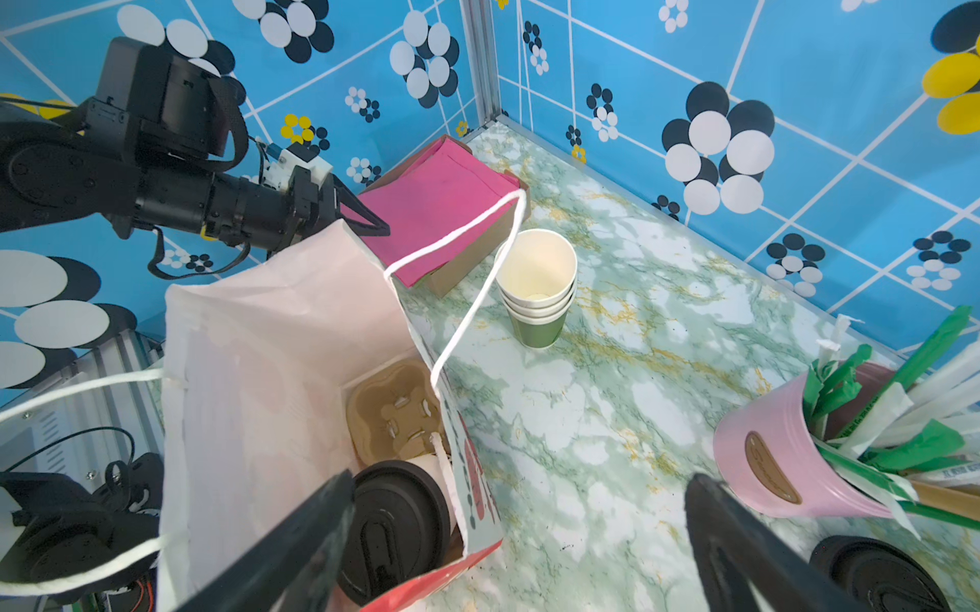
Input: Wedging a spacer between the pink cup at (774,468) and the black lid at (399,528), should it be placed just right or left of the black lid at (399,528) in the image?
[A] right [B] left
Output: A
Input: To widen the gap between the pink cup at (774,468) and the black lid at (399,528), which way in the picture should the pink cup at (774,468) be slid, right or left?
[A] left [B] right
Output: B
